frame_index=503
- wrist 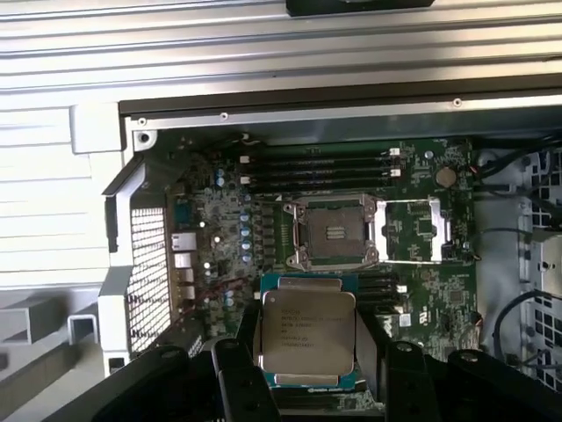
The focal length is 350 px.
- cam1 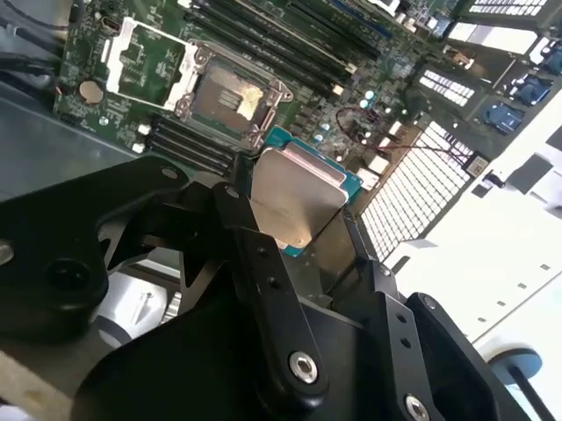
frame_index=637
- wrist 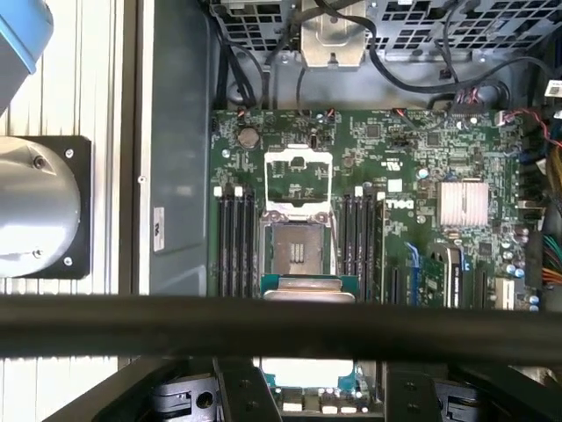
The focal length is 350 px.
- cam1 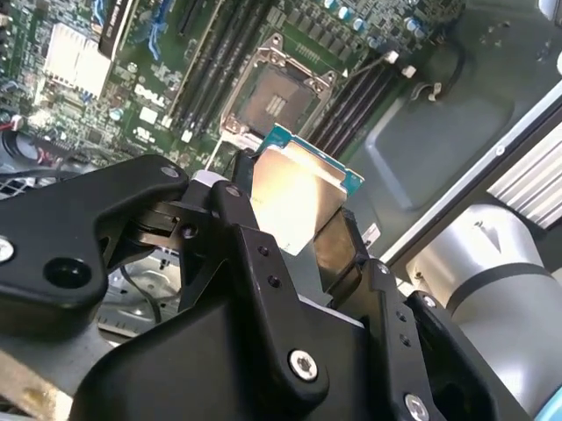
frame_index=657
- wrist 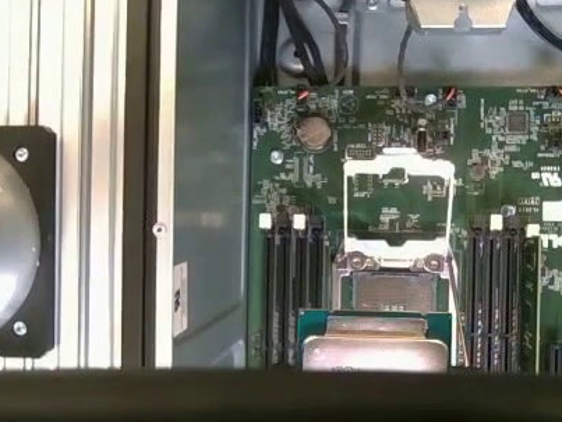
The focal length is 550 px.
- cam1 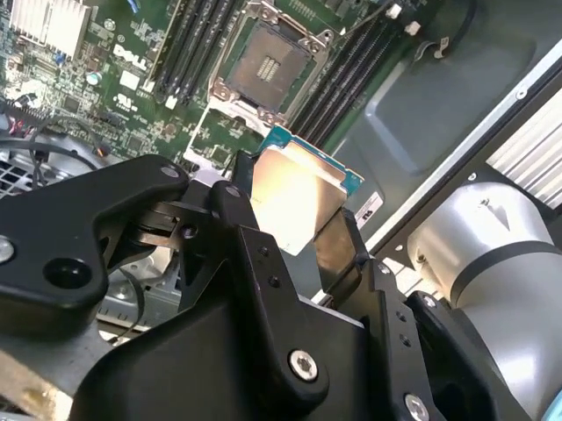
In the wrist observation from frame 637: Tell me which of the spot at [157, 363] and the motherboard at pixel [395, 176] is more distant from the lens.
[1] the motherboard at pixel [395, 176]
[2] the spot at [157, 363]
1

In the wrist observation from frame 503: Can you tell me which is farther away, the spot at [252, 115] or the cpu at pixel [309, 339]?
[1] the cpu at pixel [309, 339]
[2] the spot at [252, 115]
2

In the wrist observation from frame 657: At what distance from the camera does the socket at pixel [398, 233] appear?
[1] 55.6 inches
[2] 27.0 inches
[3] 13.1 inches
3

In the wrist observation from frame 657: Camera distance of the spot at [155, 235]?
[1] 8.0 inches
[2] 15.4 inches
1

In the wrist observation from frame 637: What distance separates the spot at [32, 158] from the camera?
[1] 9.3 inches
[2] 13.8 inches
2

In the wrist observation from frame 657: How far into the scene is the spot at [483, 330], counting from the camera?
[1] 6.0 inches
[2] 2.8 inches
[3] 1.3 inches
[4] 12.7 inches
4

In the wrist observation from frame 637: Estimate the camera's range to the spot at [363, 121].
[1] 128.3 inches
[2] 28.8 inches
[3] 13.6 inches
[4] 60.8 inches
3

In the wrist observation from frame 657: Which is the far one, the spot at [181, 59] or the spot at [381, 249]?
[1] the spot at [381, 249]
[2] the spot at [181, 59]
1

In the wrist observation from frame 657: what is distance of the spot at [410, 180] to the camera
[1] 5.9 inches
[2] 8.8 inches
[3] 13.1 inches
3

